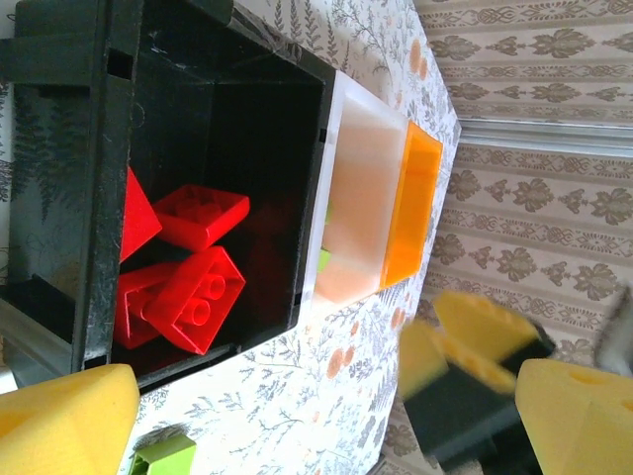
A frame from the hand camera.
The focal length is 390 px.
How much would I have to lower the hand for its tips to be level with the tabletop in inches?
Roughly 5.9 inches

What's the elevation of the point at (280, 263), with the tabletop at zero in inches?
Roughly 2.7 inches

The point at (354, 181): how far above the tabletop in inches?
Roughly 1.8 inches

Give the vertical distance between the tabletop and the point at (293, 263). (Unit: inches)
Roughly 3.0 inches

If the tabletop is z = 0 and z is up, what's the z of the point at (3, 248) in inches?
Roughly 0.0 inches

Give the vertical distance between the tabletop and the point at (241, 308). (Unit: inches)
Roughly 1.7 inches

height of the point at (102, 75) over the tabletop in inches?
Roughly 3.1 inches

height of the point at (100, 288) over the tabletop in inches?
Roughly 3.1 inches

